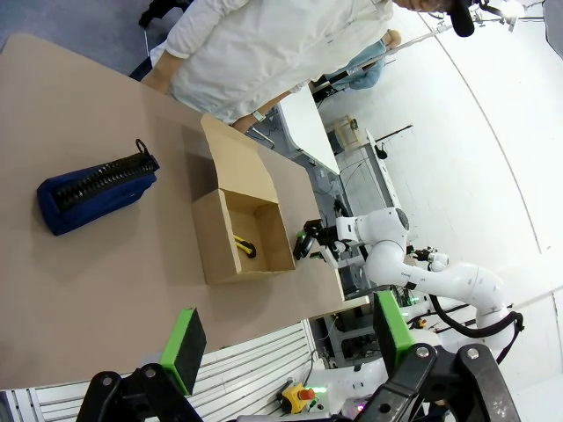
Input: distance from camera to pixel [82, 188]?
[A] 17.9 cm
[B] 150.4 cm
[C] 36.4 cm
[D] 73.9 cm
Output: [C]
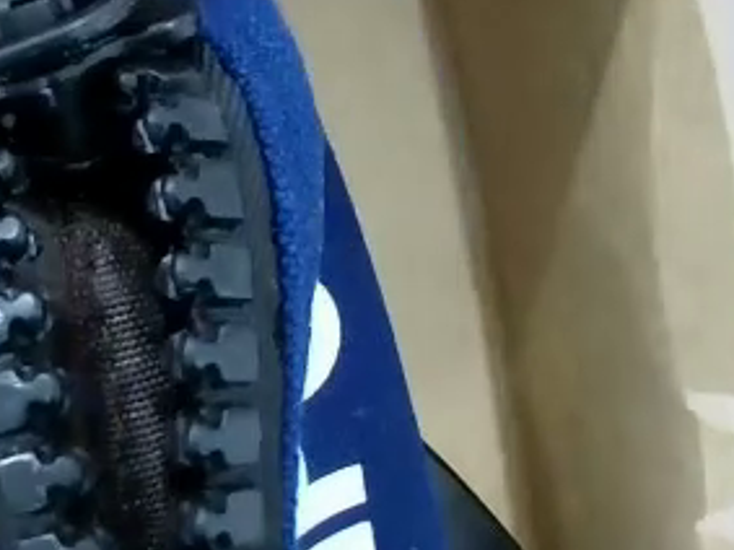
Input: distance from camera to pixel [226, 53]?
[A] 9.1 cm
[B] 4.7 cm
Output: [A]
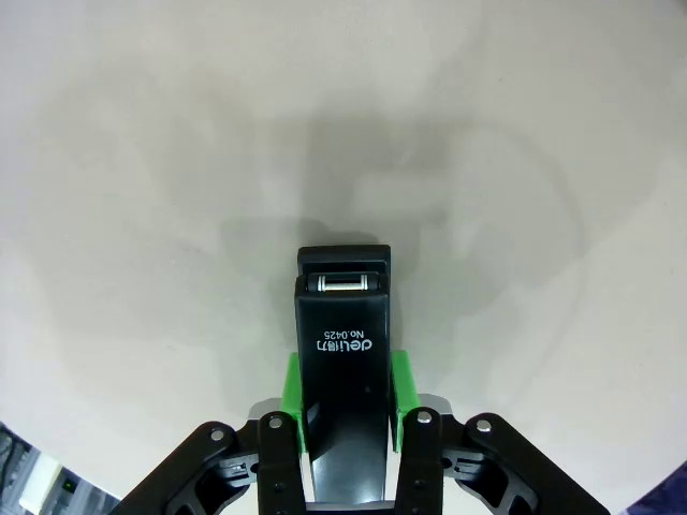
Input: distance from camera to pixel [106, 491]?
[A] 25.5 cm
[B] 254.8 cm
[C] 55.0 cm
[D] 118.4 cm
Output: [A]
